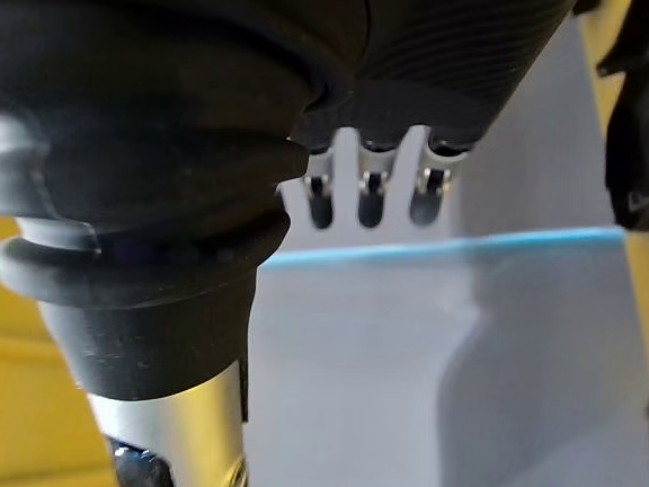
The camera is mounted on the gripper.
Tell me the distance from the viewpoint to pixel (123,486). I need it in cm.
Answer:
8.0 centimetres
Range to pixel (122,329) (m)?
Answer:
0.061 metres
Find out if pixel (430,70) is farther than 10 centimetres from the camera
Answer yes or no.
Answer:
no
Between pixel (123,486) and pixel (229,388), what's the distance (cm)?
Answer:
3.5 centimetres
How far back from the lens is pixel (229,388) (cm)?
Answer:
8.0 centimetres
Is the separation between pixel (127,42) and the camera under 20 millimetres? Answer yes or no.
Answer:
no
